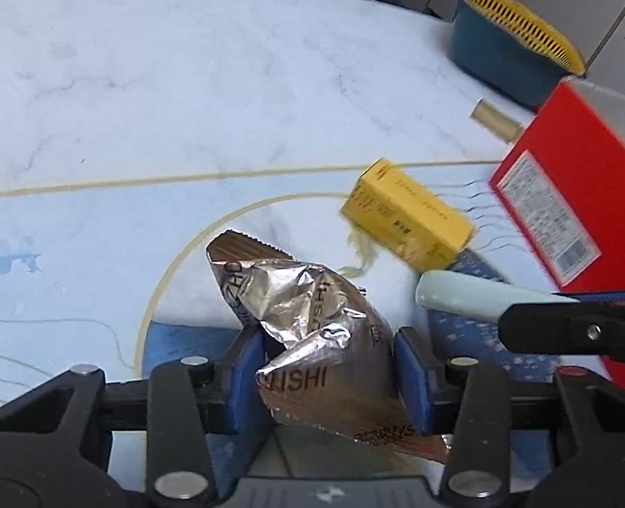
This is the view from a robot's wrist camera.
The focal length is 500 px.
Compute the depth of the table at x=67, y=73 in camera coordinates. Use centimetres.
28.9 centimeters.
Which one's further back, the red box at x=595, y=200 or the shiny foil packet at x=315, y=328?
The red box.
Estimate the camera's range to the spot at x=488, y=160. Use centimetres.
41.2 centimeters.
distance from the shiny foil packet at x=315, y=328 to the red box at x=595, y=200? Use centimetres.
25.1 centimeters.
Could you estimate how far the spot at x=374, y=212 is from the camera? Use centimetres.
28.6 centimeters.
